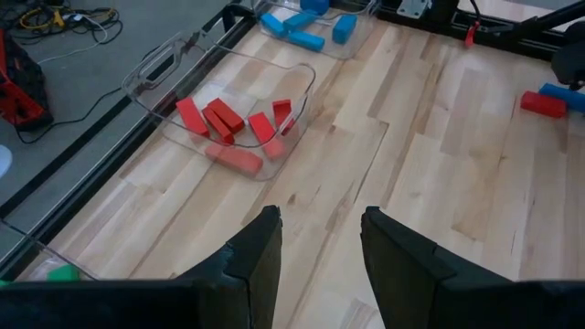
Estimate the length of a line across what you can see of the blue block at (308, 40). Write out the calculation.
Real size ≈ 7.7 cm
Endpoints: (289, 34), (323, 46)
Size in pixels = √((323 - 289)² + (46 - 34)²) = 36 px
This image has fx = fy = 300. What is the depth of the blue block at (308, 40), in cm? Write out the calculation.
Distance from the camera = focal length · real size / size in pixels = 300 · 7.7 / 36 = 64.2 cm
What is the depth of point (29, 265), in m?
0.397
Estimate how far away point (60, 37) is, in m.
2.115
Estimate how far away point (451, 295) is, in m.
0.054
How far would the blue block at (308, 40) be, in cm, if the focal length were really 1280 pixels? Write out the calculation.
Distance from the camera = focal length · real size / size in pixels = 1280 · 7.7 / 36 = 273.8 cm
